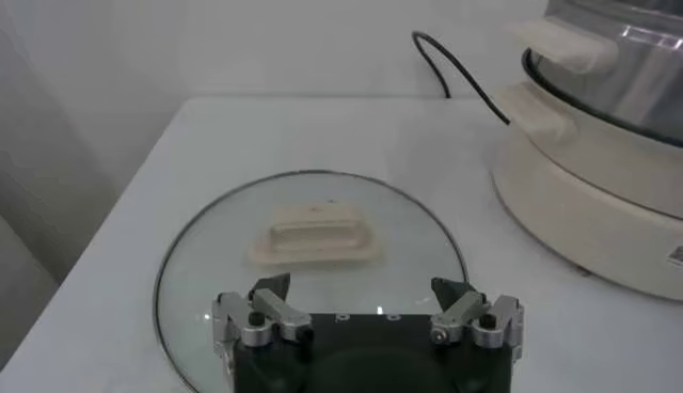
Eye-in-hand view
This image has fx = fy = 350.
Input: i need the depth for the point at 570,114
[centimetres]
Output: 29.7
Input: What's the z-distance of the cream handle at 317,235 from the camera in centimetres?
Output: 31.0
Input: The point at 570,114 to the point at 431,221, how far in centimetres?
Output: 16.5
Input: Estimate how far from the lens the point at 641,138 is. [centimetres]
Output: 26.1
